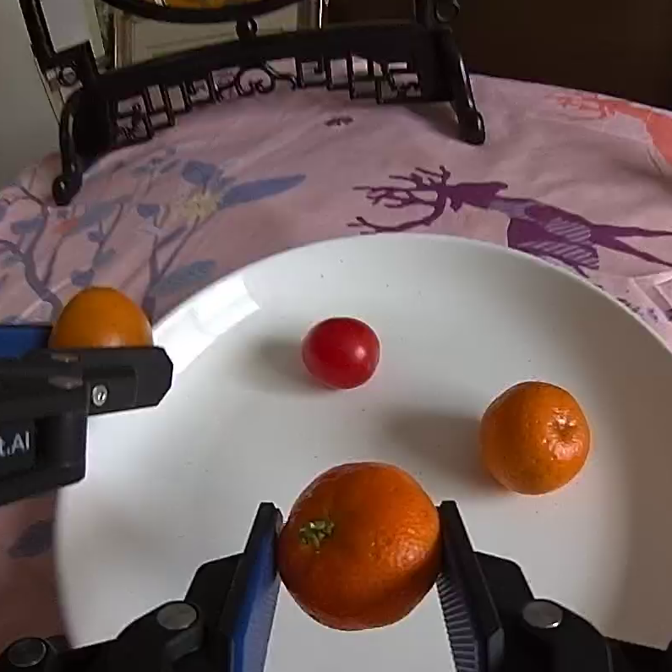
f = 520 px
Operator: If the image centre were the origin and the x-axis pointed left, would the small mandarin @ (535, 435)'s x value be negative or positive?
Robot: negative
Operator: Nudge the cherry tomato @ (341, 350) a little leftward in the picture: are the small mandarin @ (535, 435) and the cherry tomato @ (341, 350) then further apart or closer together?
Robot: further apart
